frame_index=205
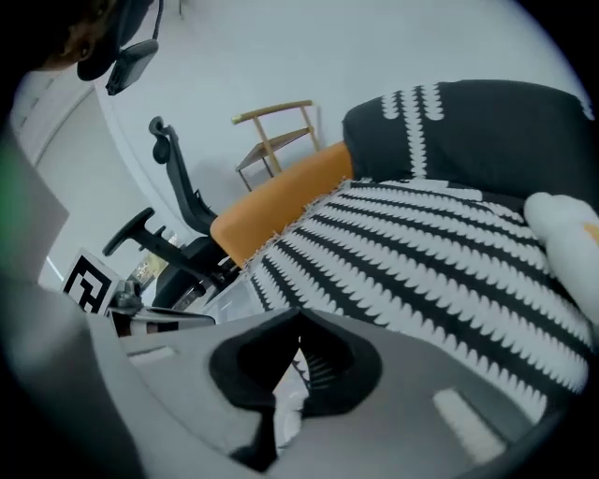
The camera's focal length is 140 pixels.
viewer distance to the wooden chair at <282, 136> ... 481 mm
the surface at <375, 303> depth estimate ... 169 mm
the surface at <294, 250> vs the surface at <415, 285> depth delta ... 184 mm
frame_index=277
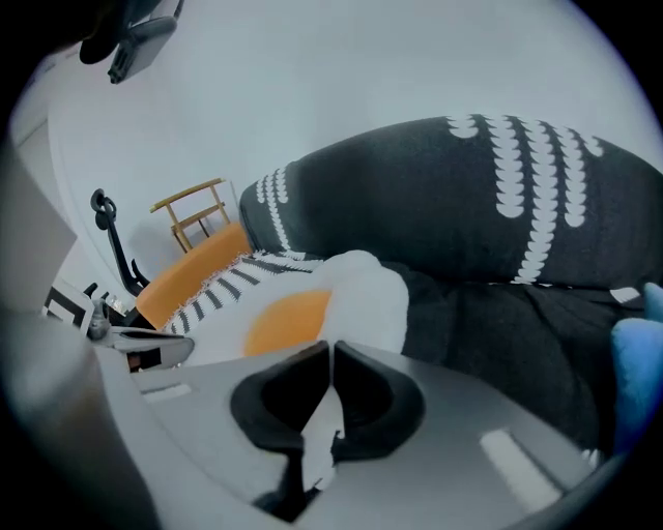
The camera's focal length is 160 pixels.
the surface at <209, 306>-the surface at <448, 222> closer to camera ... the surface at <448, 222>
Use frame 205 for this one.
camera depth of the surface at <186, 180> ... 461 mm
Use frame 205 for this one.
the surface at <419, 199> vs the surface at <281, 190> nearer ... the surface at <419, 199>
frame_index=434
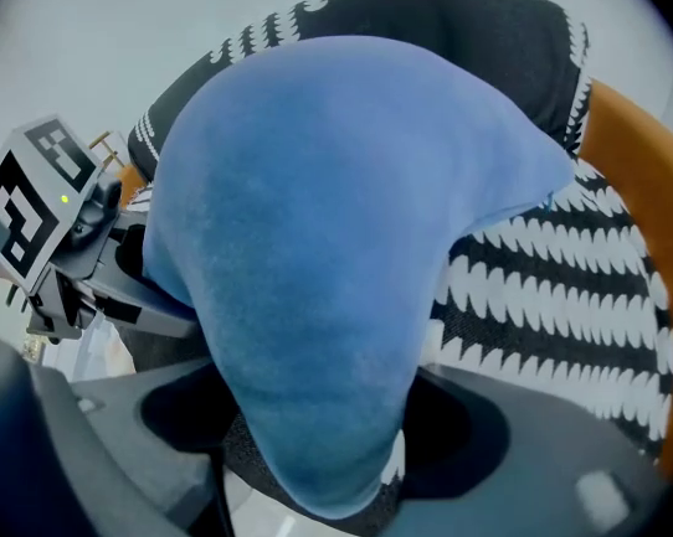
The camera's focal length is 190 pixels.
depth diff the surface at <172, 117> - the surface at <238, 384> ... 286 mm
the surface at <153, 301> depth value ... 76 mm
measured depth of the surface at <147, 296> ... 75 mm
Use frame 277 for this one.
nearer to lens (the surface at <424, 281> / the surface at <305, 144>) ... the surface at <424, 281>
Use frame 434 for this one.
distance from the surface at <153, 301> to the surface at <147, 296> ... 5 mm
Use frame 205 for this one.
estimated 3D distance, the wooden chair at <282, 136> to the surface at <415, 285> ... 609 mm
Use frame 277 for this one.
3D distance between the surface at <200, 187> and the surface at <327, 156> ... 637 mm
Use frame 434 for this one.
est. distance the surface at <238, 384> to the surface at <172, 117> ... 728 mm
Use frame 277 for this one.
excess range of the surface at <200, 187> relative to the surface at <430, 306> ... 316 mm
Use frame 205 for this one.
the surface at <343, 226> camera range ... 323 mm
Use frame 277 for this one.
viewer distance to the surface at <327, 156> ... 305 mm
